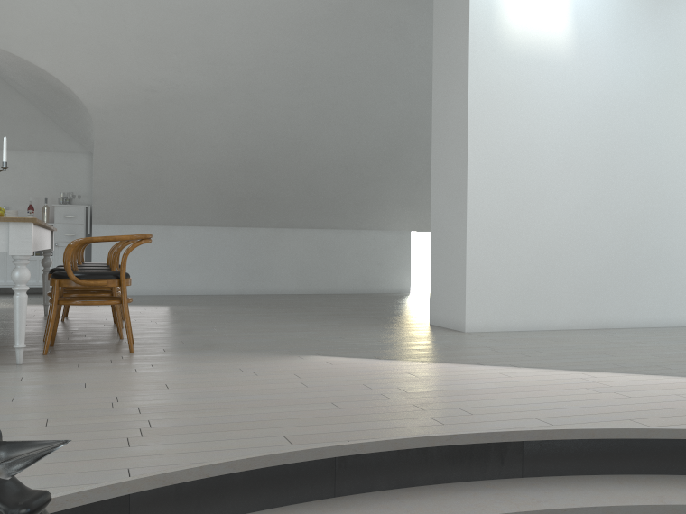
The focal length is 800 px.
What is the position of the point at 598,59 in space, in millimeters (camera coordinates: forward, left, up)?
(6632, -2158, 1671)

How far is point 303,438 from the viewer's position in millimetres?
2779

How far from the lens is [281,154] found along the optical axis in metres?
9.82

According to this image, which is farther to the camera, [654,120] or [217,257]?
[217,257]

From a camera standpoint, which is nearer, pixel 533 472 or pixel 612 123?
pixel 533 472

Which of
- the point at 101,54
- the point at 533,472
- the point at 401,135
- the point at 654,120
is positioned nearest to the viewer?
the point at 533,472

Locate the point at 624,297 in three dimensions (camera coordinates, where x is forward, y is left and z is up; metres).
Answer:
(6.74, -2.40, -0.34)

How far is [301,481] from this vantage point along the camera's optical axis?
8.61ft

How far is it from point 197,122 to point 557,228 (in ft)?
14.7

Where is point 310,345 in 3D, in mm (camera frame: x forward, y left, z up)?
(5361, 212, -592)

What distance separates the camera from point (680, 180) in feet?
22.7

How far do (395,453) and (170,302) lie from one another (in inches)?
269

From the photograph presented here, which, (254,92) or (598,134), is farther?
(254,92)

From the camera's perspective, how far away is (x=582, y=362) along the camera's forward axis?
15.3ft

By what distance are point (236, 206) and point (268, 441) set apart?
7.94 meters

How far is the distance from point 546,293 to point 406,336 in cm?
136

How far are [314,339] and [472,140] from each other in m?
2.03

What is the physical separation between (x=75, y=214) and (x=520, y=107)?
6351 mm

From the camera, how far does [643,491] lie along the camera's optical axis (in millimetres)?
2747

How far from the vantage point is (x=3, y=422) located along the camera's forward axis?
302cm

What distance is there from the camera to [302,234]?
1115cm

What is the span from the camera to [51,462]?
8.12 feet

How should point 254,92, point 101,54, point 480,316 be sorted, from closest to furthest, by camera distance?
point 480,316 → point 101,54 → point 254,92
